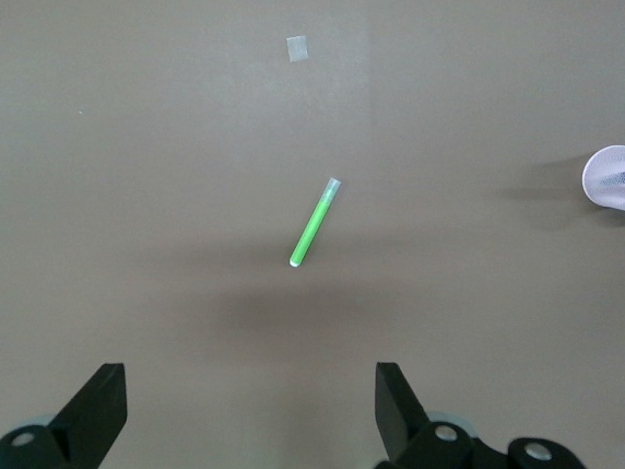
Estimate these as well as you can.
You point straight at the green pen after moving 6.1 cm to the right and 1.9 cm up.
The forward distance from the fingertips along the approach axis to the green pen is 40.5 cm.
